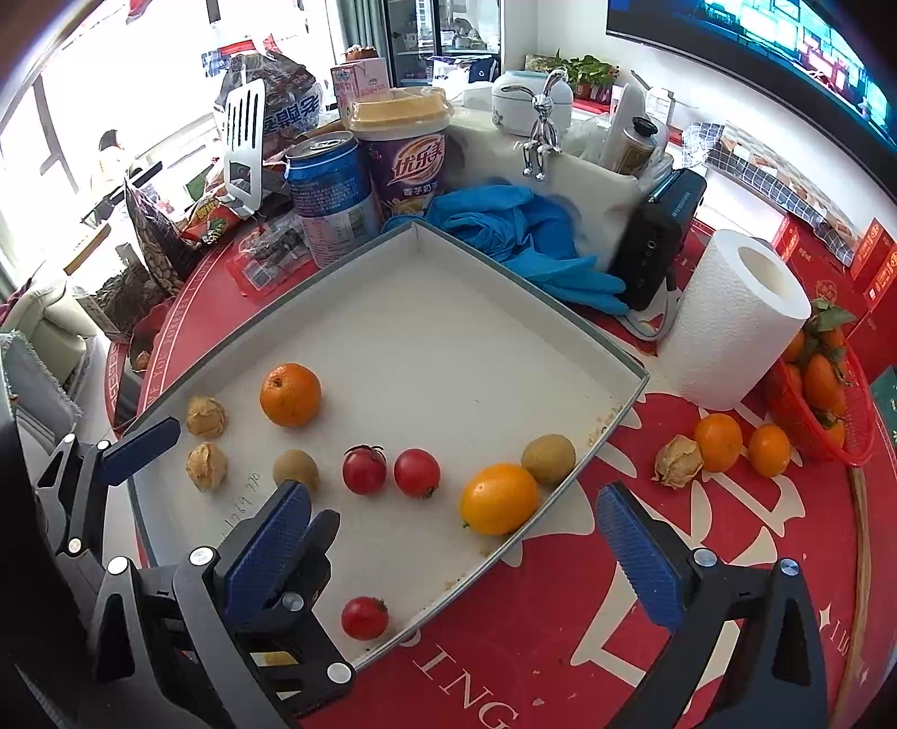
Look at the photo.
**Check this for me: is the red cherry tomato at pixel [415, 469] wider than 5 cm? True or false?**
False.

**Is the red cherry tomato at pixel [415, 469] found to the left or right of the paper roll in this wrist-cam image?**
Left.

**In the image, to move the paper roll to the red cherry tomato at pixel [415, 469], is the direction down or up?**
Down.

